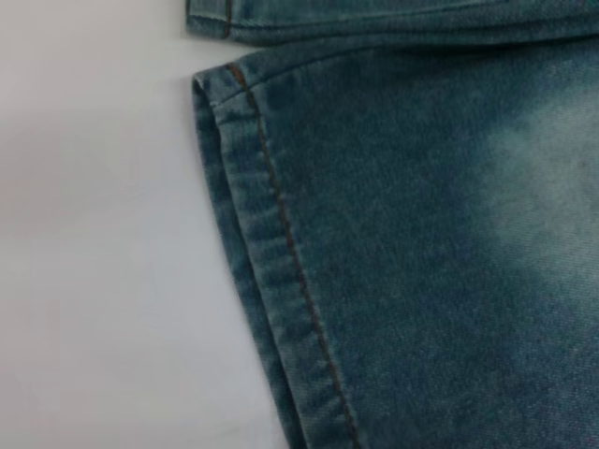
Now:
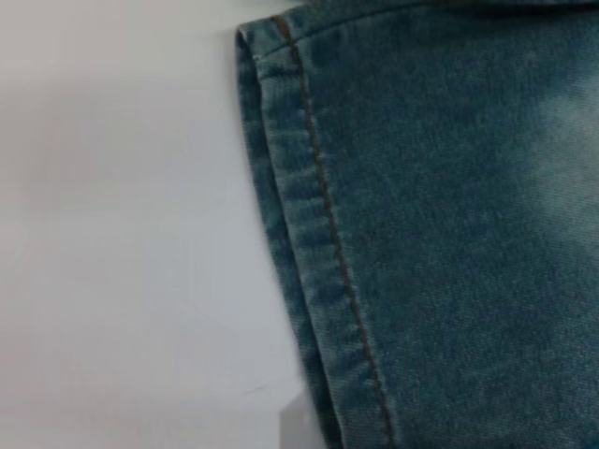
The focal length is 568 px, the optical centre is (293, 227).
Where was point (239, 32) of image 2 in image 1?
[195, 80]
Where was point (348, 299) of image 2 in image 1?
[316, 336]
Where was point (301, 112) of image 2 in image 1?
[260, 154]
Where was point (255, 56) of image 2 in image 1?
[212, 103]
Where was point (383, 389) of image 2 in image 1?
[354, 424]
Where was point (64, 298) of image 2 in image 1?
[30, 352]
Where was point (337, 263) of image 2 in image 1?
[303, 300]
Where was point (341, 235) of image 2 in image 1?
[305, 272]
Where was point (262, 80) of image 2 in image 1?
[220, 126]
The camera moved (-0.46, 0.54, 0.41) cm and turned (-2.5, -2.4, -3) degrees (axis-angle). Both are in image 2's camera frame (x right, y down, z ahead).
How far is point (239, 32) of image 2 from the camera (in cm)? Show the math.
Match in image 1: (195, 80)
Lens distortion: small
Corrected for the turn = (195, 80) rotated by (2.5, 2.4, 3) degrees = (227, 50)
Shift in y = 50 - 32 = 18 px
Pixels from centre = 50 - 227 = -177 px
Depth = (focal length * move down - pixels from centre * move ahead) / shift = (568 * 0.54 - (-177) * 0.41) / 18 = (306.72 - (-72.57)) / 18 = 379.29 / 18 = 21.1 cm
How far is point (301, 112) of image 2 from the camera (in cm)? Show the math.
Match in image 1: (260, 154)
Lens distortion: small
Corrected for the turn = (260, 154) rotated by (2.5, 2.4, 3) degrees = (288, 128)
Shift in y = 128 - 112 = 16 px
Pixels from centre = 128 - 227 = -99 px
Depth = (focal length * move down - pixels from centre * move ahead) / shift = (568 * 0.54 - (-99) * 0.41) / 16 = (306.72 - (-40.59)) / 16 = 347.31 / 16 = 21.7 cm
